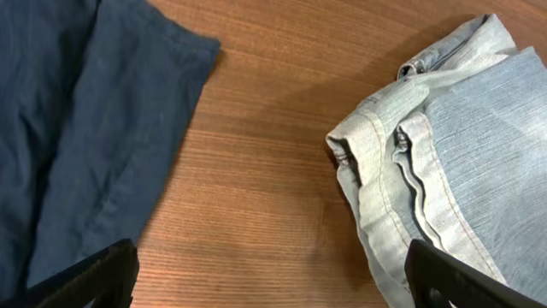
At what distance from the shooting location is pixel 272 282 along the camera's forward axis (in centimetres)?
21.3

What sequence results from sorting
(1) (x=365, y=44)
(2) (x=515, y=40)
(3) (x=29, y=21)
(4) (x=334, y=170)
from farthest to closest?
(2) (x=515, y=40), (1) (x=365, y=44), (4) (x=334, y=170), (3) (x=29, y=21)

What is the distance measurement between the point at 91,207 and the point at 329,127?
18.6 cm

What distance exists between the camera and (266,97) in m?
0.23

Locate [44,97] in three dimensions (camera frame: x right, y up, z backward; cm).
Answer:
(-13.5, 3.4, -16.1)

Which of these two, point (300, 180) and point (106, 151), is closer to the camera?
point (106, 151)

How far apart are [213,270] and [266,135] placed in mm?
108

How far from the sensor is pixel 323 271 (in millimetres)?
228

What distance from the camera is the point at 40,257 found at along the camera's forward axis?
161 mm

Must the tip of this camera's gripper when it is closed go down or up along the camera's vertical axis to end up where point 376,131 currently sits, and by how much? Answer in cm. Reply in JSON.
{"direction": "up", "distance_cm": 5.0}

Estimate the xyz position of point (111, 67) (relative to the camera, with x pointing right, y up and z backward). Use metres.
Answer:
(-0.109, 0.059, -0.184)

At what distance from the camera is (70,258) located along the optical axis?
0.17 metres

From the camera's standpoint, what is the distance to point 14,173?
154 millimetres

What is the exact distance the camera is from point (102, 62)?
18.3cm

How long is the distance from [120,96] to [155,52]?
40 millimetres

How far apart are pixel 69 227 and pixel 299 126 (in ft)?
0.57

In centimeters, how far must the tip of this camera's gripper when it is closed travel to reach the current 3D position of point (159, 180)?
12.3

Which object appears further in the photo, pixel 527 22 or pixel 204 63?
pixel 527 22

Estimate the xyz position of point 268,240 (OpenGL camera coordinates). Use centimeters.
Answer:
(-0.4, -6.7, -21.6)

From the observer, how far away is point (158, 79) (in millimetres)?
192

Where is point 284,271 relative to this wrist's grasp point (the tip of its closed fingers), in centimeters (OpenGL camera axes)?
(0.9, -5.8, -12.2)

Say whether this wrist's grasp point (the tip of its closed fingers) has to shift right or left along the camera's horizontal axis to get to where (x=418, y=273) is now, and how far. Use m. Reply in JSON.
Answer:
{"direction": "right", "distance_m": 0.047}

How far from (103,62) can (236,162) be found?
0.367ft

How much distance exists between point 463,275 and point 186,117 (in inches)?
6.97

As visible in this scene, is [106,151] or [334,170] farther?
[334,170]

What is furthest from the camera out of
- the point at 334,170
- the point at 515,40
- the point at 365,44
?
the point at 515,40

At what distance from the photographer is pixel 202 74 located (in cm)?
20.1
